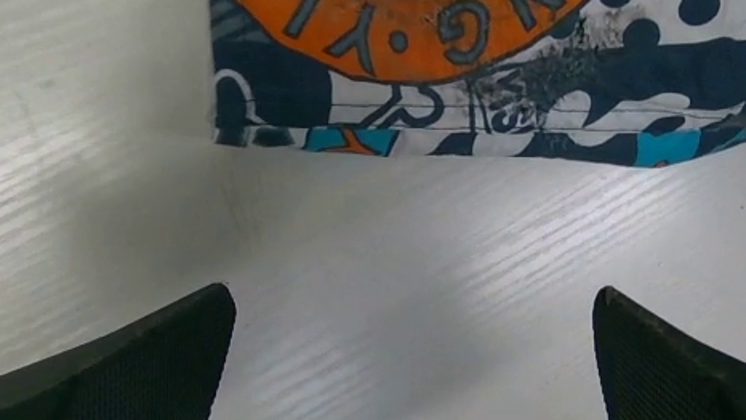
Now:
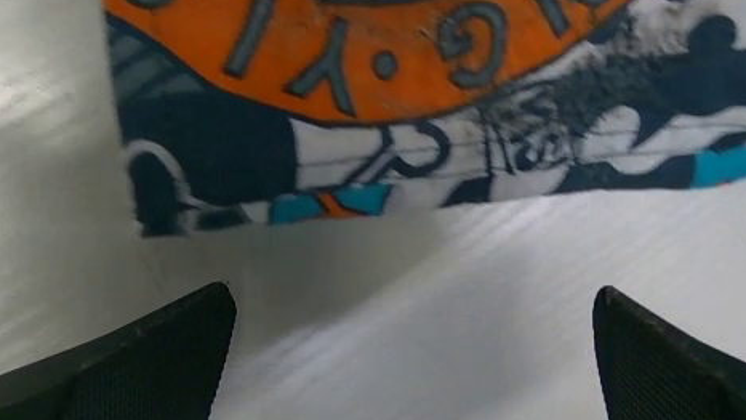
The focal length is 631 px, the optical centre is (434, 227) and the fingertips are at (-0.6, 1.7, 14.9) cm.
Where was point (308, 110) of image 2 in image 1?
[341, 66]
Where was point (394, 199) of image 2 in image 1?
[399, 143]
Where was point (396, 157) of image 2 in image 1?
[402, 109]
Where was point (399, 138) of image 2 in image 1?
[406, 95]
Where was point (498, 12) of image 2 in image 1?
[483, 8]
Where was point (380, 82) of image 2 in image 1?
[394, 53]
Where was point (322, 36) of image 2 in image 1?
[355, 15]
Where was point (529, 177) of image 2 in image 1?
[503, 137]
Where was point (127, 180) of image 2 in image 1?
[214, 95]
